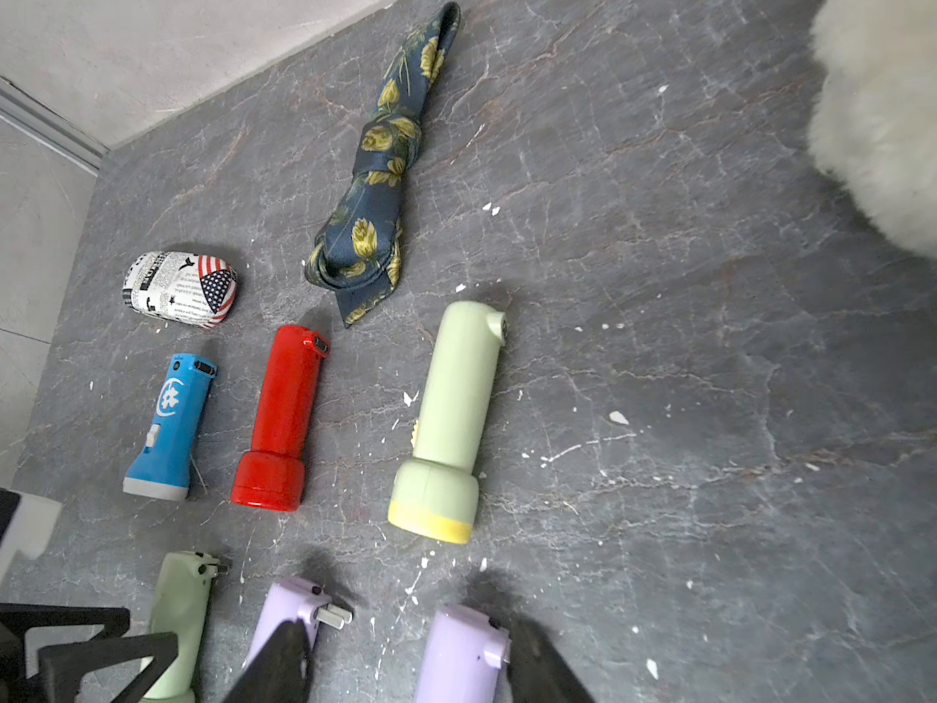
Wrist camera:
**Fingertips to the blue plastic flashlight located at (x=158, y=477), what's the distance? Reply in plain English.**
Estimated at 32.5cm.

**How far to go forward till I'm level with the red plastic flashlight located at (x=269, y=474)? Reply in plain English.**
Estimated 17.2cm.

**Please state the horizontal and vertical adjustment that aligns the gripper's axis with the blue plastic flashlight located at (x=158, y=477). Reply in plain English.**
It's 20.2cm left and 12.9cm down.

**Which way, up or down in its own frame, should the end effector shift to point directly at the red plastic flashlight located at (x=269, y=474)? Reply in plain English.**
It's down.

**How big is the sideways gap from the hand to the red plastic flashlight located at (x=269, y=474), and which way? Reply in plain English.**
It's 9.4cm left.

